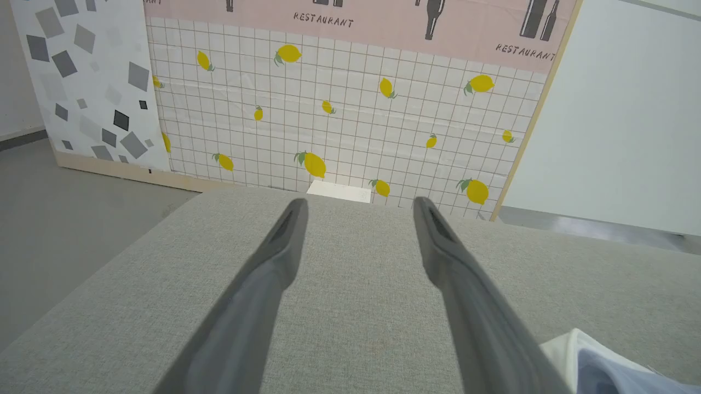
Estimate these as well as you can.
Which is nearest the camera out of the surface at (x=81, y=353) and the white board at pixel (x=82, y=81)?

The surface at (x=81, y=353) is closer.

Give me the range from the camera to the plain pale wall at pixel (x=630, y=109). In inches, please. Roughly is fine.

It's roughly 38 in from the lens.

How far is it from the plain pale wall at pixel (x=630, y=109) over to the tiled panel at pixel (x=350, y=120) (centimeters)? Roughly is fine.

Straight line: 107 cm.

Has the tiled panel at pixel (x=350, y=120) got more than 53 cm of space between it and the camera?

yes

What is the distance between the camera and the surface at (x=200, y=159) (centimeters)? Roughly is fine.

The depth is 103 cm.

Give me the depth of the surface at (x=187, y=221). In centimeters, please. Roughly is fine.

The depth is 38 cm.

